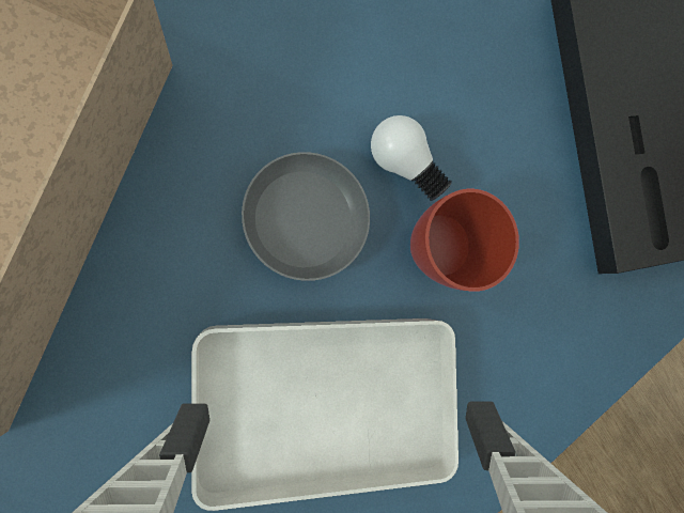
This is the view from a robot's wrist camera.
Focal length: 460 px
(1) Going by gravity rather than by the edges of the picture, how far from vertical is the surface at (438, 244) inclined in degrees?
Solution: 90 deg
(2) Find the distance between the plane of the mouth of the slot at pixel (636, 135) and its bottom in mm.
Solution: 4mm
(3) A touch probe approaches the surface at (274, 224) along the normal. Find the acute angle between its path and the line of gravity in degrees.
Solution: 0 deg
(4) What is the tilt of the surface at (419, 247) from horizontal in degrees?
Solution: 84 deg
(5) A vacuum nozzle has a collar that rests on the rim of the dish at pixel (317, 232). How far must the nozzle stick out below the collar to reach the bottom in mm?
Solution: 14mm
